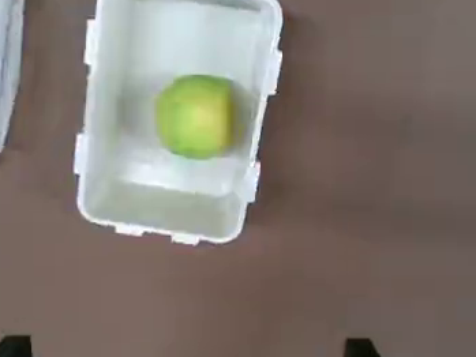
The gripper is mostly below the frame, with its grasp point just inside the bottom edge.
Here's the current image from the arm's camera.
From the camera, how far is the green apple (mm)? Use a full sentence. The camera is separated from the green apple by 483 mm.
